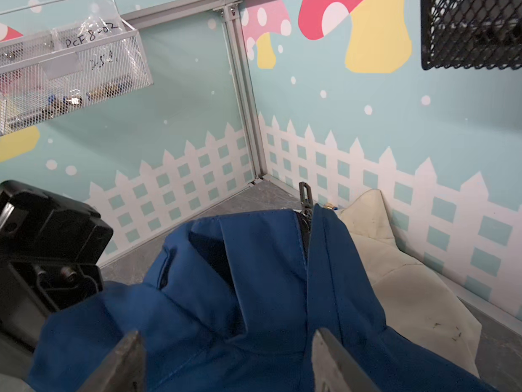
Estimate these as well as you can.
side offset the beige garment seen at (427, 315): 230 mm to the right
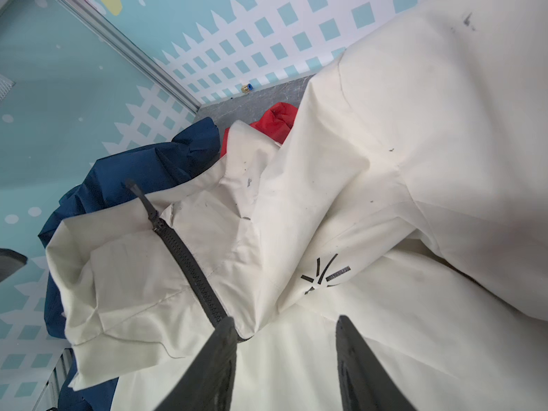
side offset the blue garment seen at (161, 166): 232 mm to the left
